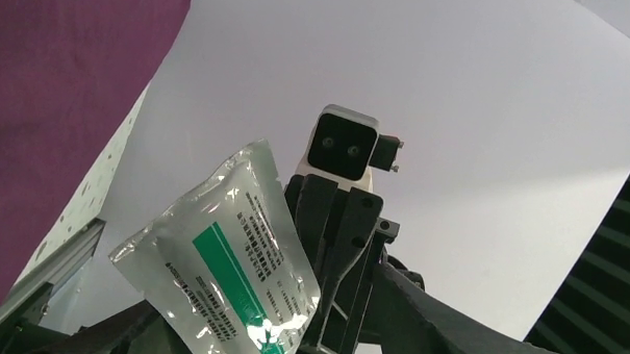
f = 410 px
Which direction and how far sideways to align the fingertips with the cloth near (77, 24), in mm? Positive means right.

-182

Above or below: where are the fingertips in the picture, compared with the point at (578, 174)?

below

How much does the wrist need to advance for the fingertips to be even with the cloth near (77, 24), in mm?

244

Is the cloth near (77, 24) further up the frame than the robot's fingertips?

yes

